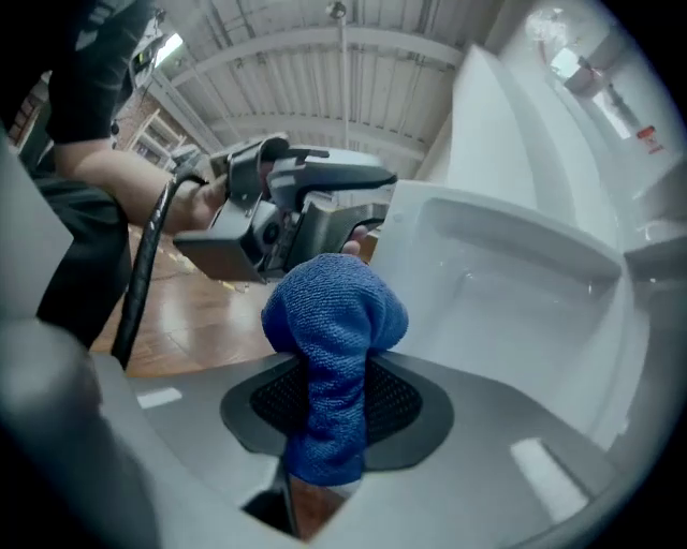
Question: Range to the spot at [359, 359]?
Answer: roughly 85 millimetres

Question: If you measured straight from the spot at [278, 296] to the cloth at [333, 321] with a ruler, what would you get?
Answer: roughly 38 millimetres

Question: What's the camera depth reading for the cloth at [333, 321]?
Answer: roughly 83 millimetres

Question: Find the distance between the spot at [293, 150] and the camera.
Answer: roughly 99 millimetres

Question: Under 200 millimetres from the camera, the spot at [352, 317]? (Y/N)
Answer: Y

